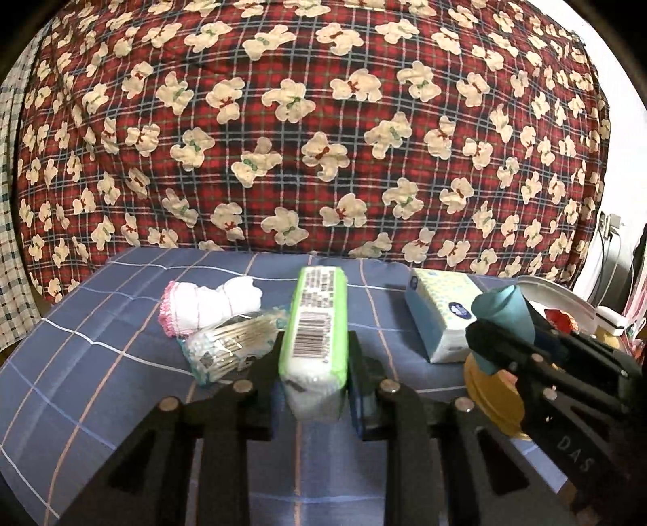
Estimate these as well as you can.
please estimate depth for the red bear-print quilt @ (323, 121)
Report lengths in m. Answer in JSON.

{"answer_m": 0.303}

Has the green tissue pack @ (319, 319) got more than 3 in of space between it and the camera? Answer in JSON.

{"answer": true}

